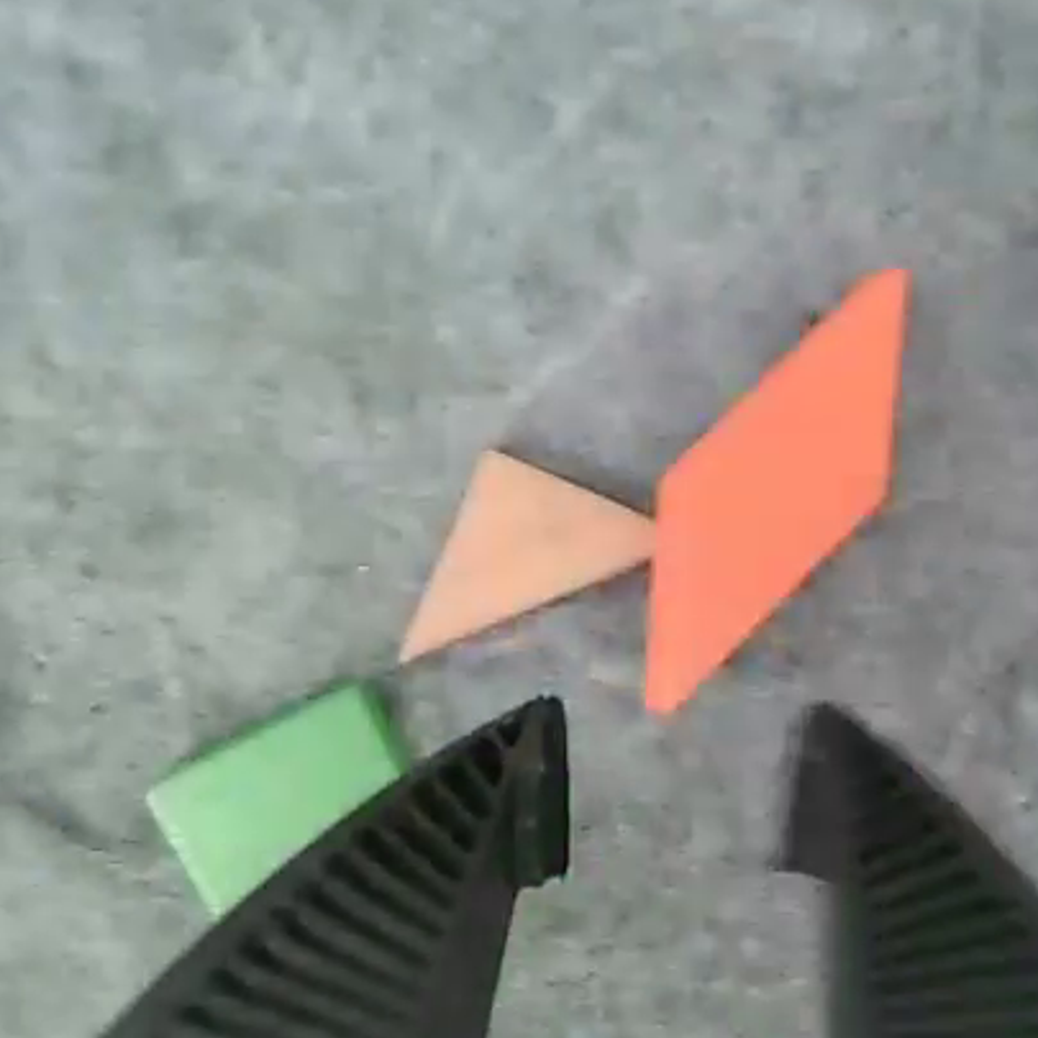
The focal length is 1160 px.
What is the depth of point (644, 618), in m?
0.187
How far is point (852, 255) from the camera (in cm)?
18.2
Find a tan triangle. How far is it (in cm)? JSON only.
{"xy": [521, 560], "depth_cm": 18.1}
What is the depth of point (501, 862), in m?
0.109
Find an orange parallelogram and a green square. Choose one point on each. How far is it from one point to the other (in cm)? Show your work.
Orange parallelogram: pixel (777, 485), depth ≈ 17.7 cm
Green square: pixel (280, 790), depth ≈ 17.5 cm
Offset across the image ≈ 8.8 cm
Depth offset = 17.7 − 17.5 = 0.2 cm
Distance = √(offset across the image² + depth offset²) = √(8.8² + 0.2²) = 8.8 cm
